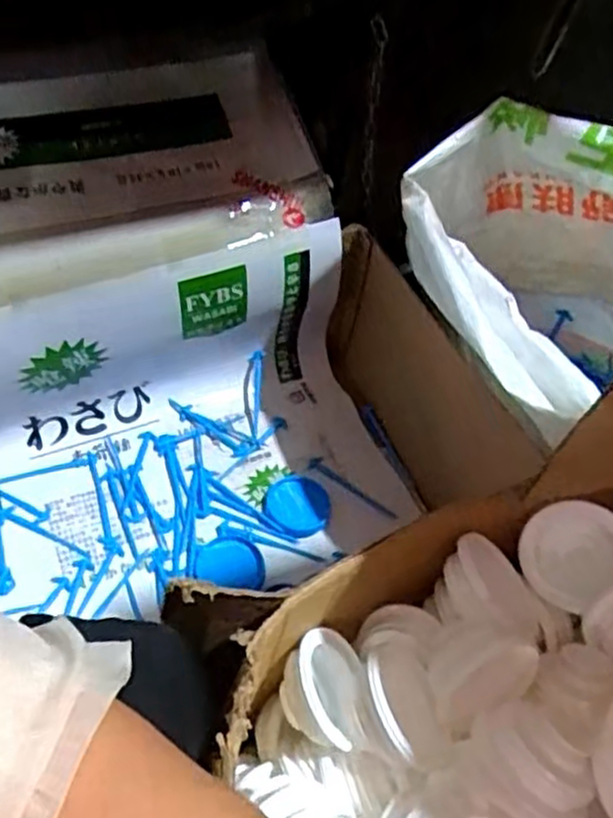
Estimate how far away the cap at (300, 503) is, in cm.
88.5
